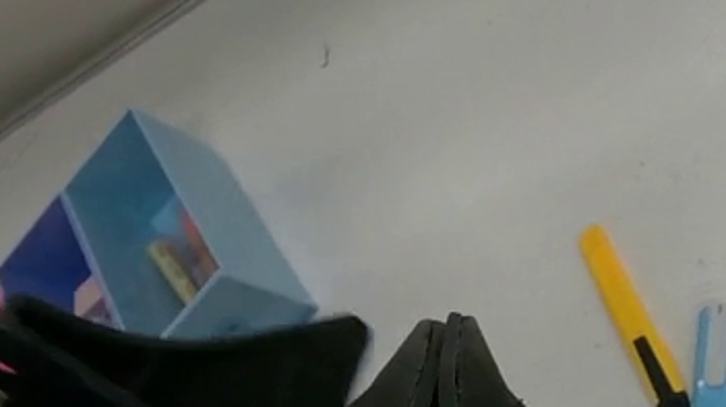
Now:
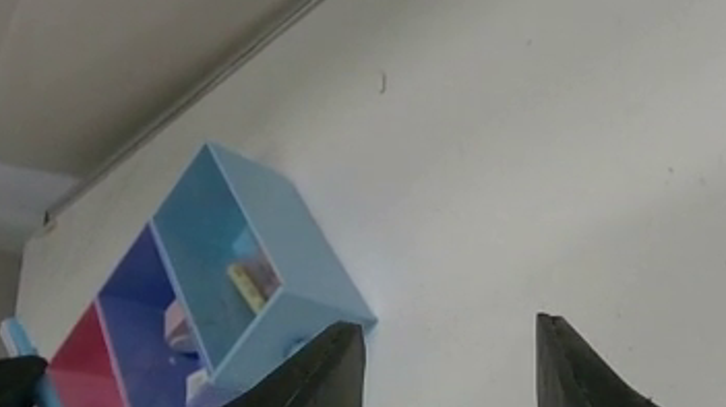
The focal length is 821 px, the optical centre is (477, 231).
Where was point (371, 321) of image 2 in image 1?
[312, 307]
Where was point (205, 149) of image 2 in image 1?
[129, 116]
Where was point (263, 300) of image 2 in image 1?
[192, 282]
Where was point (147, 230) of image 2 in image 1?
[58, 201]
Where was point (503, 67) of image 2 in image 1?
[460, 46]
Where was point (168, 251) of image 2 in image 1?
[83, 224]
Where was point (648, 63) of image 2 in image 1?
[617, 51]
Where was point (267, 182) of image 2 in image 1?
[196, 156]
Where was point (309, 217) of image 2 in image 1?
[241, 195]
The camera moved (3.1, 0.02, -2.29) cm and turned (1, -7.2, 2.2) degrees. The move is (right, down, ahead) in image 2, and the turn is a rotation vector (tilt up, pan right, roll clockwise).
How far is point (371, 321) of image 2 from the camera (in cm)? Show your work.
Match in image 1: (312, 307)
Lens distortion: small
With the camera's turn undone = (312, 307) rotated by (-1, 7.2, -2.2) degrees = (420, 324)
Parallax in x = 420 - 371 = 49 px
Pixels from centre = 420 - 477 = -57 px
Depth = (focal length * move right - pixels from centre * move ahead) / parallax = (821 * 3.1 - (-57) * (-2.29)) / 49 = (2545.1 - 130.53) / 49 = 2414.57 / 49 = 49.3 cm
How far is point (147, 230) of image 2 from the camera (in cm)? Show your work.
Match in image 1: (58, 201)
Lens distortion: small
With the camera's turn undone = (58, 201) rotated by (-1, 7.2, -2.2) degrees = (180, 230)
Parallax in x = 180 - 147 = 33 px
Pixels from centre = 180 - 477 = -297 px
Depth = (focal length * move right - pixels from centre * move ahead) / parallax = (821 * 3.1 - (-297) * (-2.29)) / 33 = (2545.1 - 680.13) / 33 = 1864.97 / 33 = 56.5 cm
